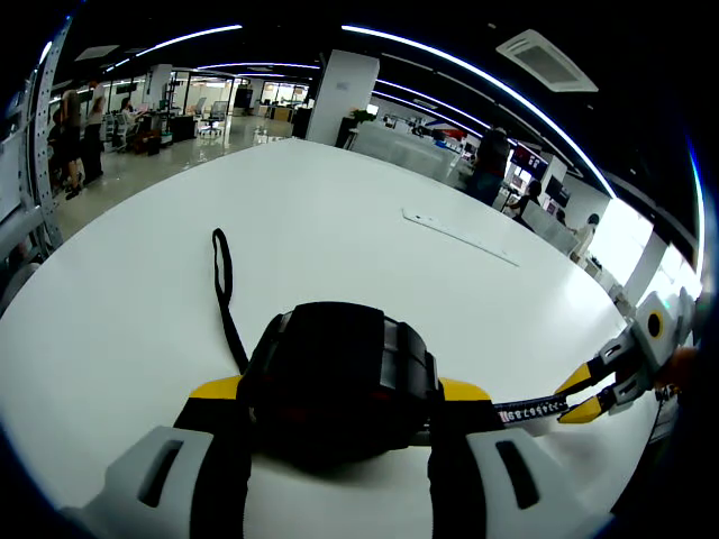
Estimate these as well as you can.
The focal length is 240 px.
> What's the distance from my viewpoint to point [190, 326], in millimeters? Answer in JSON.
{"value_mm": 142}
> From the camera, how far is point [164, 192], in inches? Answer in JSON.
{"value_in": 10.8}
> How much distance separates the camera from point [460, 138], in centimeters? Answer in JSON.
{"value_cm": 494.0}
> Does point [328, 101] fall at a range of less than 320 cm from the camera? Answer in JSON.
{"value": false}
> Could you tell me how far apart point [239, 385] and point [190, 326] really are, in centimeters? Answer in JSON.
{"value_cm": 9.2}
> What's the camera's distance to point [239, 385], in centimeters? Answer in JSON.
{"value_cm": 8.4}
